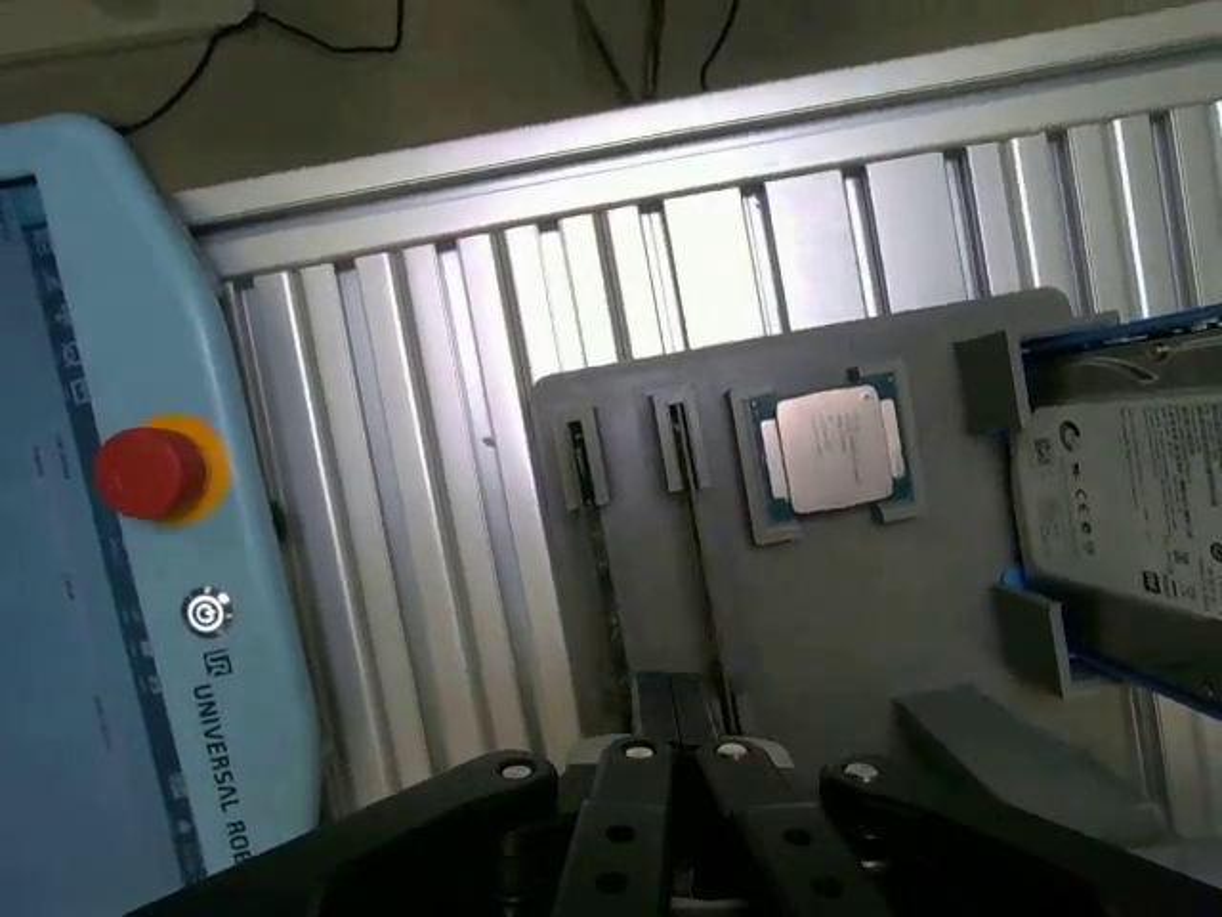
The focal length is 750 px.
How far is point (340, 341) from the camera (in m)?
0.287
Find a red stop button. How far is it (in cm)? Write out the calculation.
Location: (149, 472)
Endpoints: (150, 428), (150, 520)
Span in the image = 520 - 428 = 92 px
Real span ≈ 2.8 cm
Depth = focal length × real span / span in the image = 750 × 2.8 / 92 = 22.8 cm
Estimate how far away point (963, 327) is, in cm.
27.9
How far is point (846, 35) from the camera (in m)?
1.090
